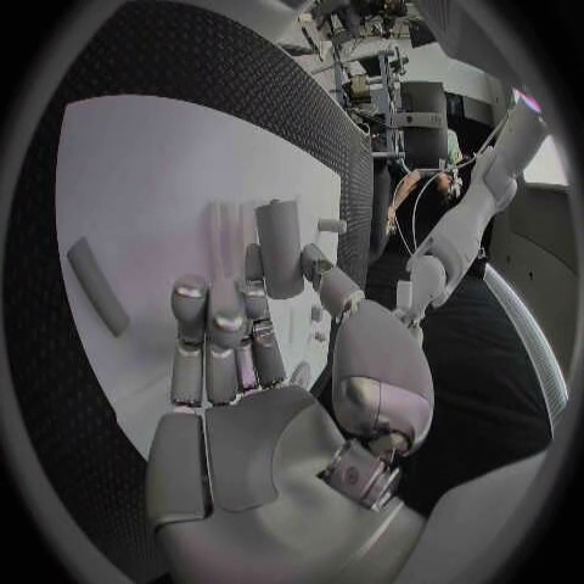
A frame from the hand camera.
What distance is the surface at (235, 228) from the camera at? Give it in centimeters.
About 14.0 cm.

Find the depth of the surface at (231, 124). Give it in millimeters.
About 113 mm.

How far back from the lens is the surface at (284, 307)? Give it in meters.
About 0.221 m.

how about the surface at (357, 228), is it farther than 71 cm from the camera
Nope.

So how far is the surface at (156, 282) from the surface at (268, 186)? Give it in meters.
About 0.131 m.

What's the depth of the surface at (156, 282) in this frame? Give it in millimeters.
About 95 mm.

